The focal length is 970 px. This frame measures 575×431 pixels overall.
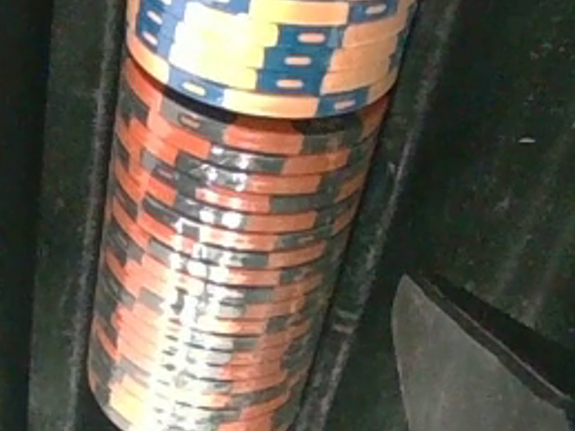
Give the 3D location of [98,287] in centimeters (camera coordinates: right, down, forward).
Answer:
(-3.2, 1.2, 15.8)

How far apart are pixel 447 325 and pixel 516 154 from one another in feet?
0.14

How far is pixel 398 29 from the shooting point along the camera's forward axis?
0.13m

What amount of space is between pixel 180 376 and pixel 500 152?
6.2 cm

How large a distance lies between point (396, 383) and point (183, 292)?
61mm

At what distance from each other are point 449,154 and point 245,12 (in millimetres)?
53

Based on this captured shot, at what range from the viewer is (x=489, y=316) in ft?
0.41

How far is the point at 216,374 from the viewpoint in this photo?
0.15 metres

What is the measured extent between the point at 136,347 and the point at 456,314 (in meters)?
0.05

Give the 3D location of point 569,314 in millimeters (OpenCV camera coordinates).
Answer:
(46, 16, 166)

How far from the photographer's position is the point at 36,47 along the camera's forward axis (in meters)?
0.14

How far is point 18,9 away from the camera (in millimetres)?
129

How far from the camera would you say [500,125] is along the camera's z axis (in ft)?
0.51

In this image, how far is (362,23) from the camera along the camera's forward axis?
120 millimetres

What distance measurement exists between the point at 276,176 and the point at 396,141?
21 millimetres

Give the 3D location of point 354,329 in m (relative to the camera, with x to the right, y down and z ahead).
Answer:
(0.011, 0.019, 0.166)

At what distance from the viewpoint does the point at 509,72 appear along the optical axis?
0.492 feet

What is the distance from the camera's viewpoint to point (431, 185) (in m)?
0.16
